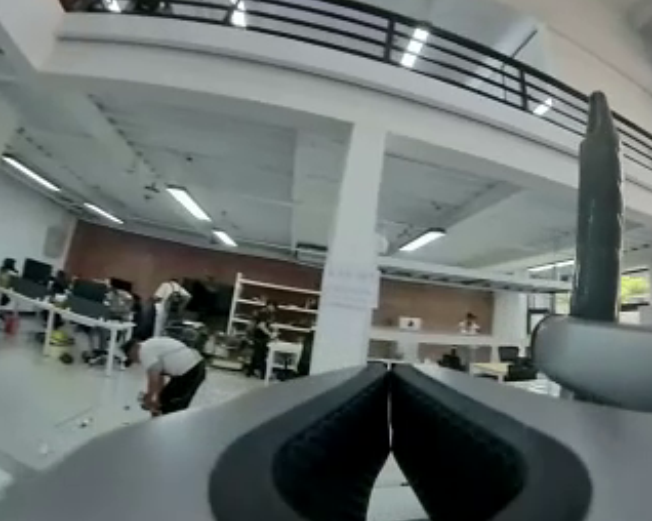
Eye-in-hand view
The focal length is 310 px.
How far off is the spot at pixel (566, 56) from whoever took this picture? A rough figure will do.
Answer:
~2.7m.
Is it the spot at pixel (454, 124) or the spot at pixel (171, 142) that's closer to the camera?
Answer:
The spot at pixel (454, 124).
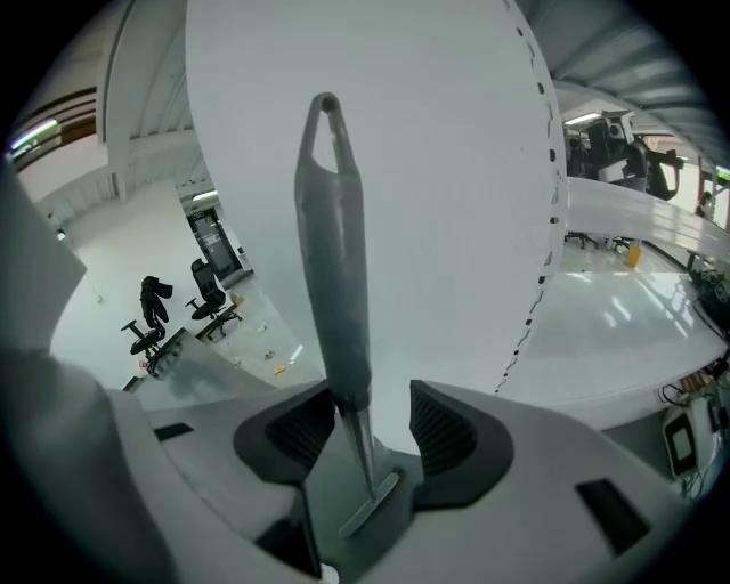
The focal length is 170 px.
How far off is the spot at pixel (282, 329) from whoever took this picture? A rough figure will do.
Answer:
~1.9m.
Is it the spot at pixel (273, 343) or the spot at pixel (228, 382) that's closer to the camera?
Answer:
The spot at pixel (228, 382).
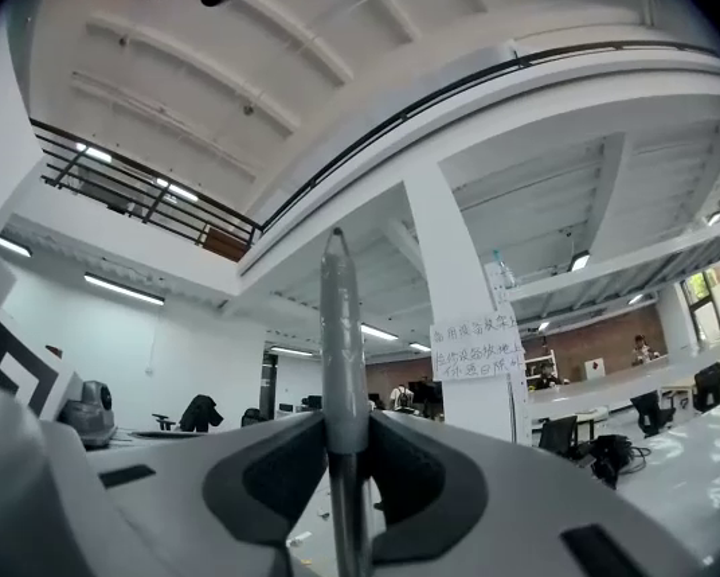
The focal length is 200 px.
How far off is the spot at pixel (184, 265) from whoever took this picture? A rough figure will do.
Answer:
~1.8m.
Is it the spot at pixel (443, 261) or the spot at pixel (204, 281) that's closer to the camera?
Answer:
The spot at pixel (443, 261).
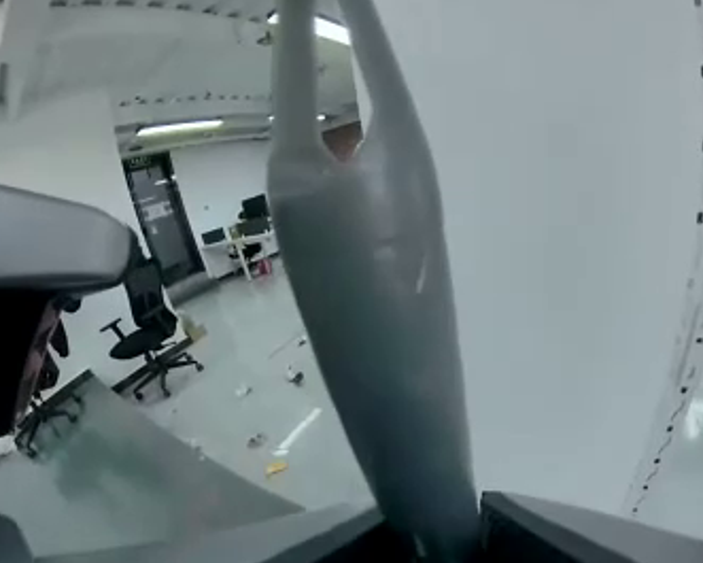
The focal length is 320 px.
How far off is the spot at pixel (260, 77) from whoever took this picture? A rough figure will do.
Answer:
~4.1m.
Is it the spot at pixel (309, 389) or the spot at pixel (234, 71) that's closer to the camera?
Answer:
The spot at pixel (309, 389).
